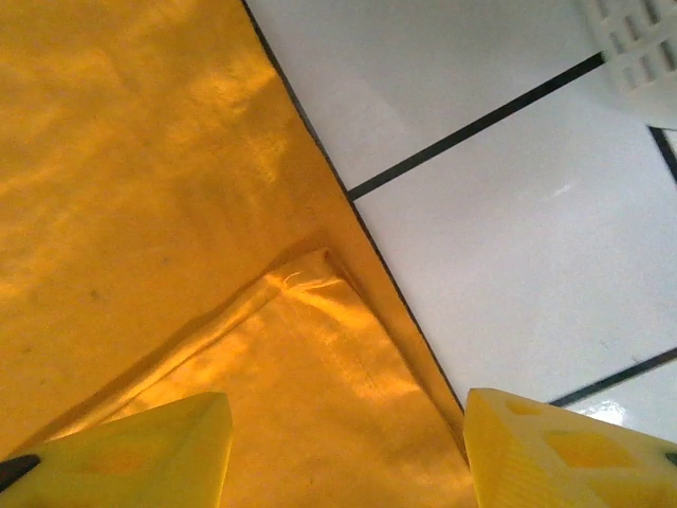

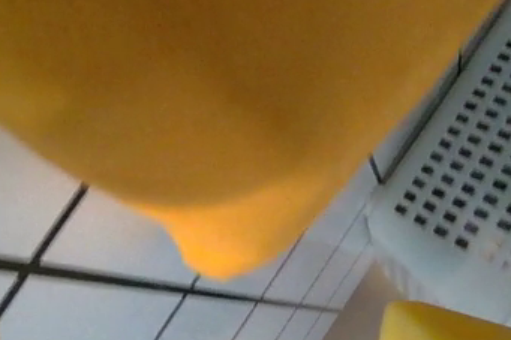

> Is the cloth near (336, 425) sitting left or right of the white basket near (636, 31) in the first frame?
left
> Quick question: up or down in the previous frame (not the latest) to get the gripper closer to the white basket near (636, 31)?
up
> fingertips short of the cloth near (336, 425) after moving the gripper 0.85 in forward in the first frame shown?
yes
